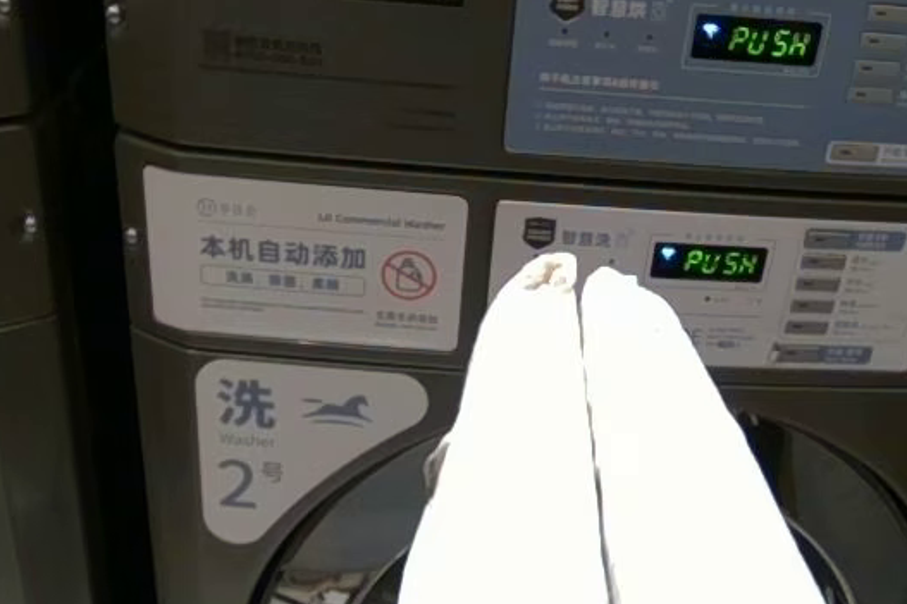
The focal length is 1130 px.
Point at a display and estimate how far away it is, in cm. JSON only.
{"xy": [737, 40], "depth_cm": 59.3}
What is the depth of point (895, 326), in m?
0.696
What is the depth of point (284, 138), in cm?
62.1
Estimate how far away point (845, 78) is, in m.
0.607
